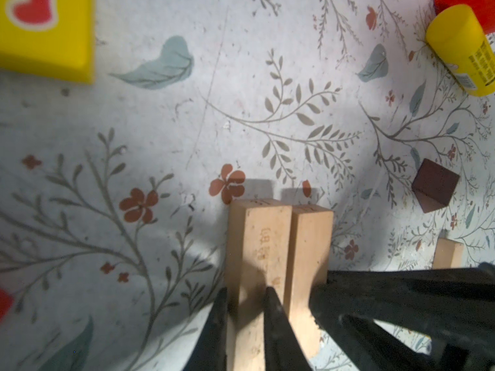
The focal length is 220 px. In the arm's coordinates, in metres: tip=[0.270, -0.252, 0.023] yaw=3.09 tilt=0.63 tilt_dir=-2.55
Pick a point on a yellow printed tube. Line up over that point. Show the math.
Yellow printed tube: pixel (456, 38)
Spot straight below the gripper: (244, 302)
Error right in the image ~ 0.162 m
Error up in the image ~ 0.134 m
Image right, in the arm's axes = (cos(yaw), sin(yaw)) = (cos(3.09), sin(3.09)) = (-0.999, 0.052)
Image up, in the arm's axes = (-sin(yaw), cos(yaw)) = (-0.052, -0.999)
Move = error right * image right + error up * image up = 0.162 * (-0.999, 0.052) + 0.134 * (-0.052, -0.999) = (-0.169, -0.125) m
Target = tip + move = (0.270, -0.252) + (-0.169, -0.125) = (0.101, -0.377) m
Length of the move = sqrt((-0.169)**2 + (-0.125)**2) = 0.210 m
Lined up before moving (within 0.02 m)? 0.210 >= 0.02, so no
